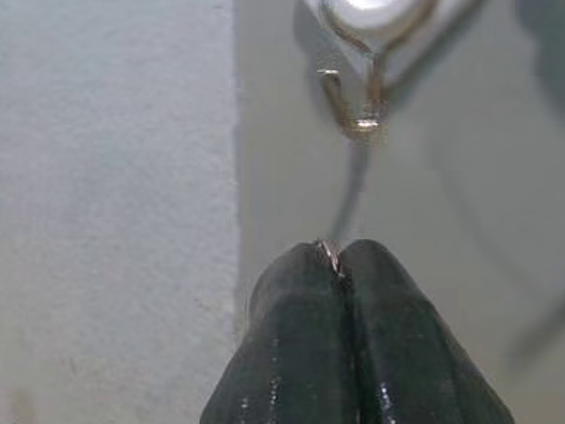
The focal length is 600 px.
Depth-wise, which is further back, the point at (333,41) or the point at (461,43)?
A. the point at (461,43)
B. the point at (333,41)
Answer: B
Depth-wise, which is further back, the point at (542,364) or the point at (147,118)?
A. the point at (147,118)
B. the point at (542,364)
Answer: A
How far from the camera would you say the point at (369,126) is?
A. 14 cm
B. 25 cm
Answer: A
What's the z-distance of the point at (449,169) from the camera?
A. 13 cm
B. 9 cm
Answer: A
